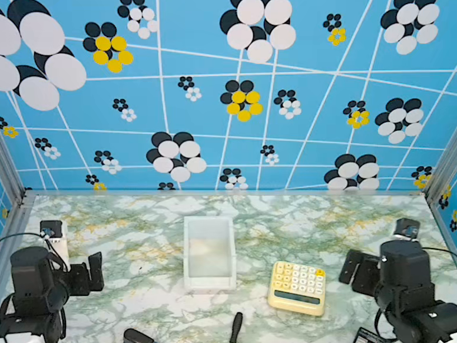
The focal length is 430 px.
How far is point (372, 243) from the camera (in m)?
1.116
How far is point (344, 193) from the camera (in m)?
1.271
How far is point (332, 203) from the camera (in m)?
1.208
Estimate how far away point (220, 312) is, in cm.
99.3
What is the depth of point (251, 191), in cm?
126.1
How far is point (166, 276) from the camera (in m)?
1.057
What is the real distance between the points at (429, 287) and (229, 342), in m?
0.443
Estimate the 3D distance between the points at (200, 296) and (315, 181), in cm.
50.5
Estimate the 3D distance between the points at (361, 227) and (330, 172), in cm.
18.1
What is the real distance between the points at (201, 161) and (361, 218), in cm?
46.1
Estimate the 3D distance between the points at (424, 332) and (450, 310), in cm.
5.1
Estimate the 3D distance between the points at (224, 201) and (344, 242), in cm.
33.6
